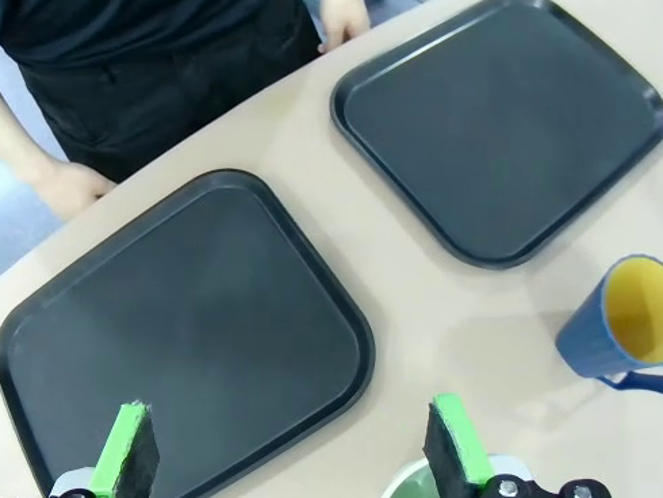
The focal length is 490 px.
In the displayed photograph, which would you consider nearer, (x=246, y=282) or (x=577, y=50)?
(x=246, y=282)

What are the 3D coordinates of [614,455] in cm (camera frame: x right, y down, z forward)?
(25.2, 17.4, 35.0)

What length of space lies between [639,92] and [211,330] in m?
0.542

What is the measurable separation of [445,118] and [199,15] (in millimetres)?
276

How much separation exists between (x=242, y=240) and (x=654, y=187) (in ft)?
1.409

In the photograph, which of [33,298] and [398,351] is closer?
[398,351]

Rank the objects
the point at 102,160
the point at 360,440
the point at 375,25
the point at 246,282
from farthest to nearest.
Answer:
the point at 375,25
the point at 102,160
the point at 246,282
the point at 360,440

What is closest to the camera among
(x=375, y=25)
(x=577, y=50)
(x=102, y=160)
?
(x=577, y=50)

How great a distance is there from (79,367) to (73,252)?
0.417ft

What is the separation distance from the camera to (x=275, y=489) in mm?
368

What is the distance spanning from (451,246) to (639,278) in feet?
0.542

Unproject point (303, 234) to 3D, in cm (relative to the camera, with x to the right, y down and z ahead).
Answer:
(-2.4, -1.3, 43.5)

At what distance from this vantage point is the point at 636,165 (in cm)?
44.8

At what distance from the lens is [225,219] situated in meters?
0.461

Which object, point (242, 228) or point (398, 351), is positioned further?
point (242, 228)

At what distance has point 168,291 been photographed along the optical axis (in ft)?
1.440

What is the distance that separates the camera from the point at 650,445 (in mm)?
348

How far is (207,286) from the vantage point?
0.437m

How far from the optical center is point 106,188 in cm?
55.0

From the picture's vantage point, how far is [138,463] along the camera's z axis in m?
0.111

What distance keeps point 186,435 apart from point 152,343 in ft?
0.299

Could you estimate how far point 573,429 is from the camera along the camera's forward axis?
0.364m

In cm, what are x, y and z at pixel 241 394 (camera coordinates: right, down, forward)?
(-7.6, 12.3, 39.8)
